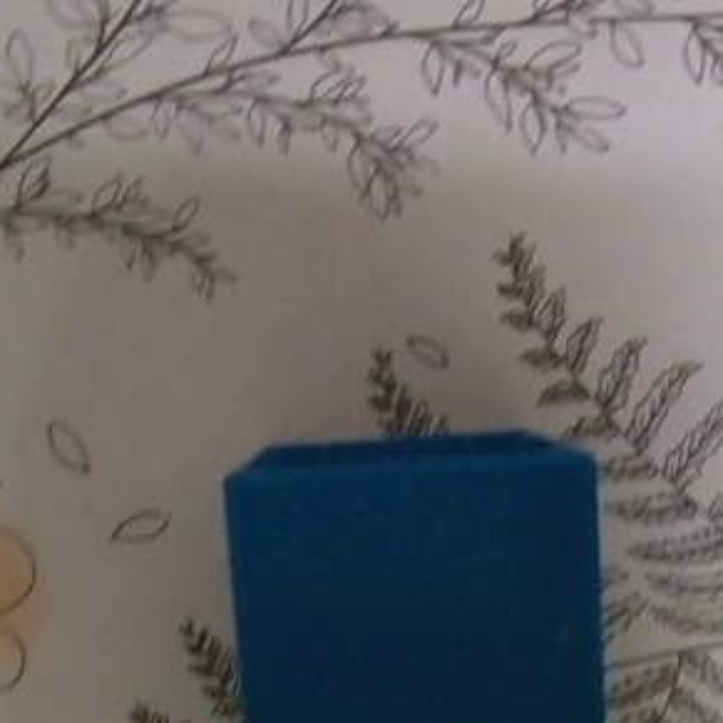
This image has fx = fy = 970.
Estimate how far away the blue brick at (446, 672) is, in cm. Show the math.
Actual span ≈ 3.1 cm
Opposite edges: (245, 684), (602, 664)
Span in pixels = √((602 − 245)² + (684 − 664)²) = 358 px
Depth = focal length × actual span ÷ span in pixels = 970 × 3.1 ÷ 358 = 8.4 cm
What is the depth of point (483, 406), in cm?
11.2
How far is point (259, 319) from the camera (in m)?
0.111
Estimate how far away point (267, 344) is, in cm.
11.1
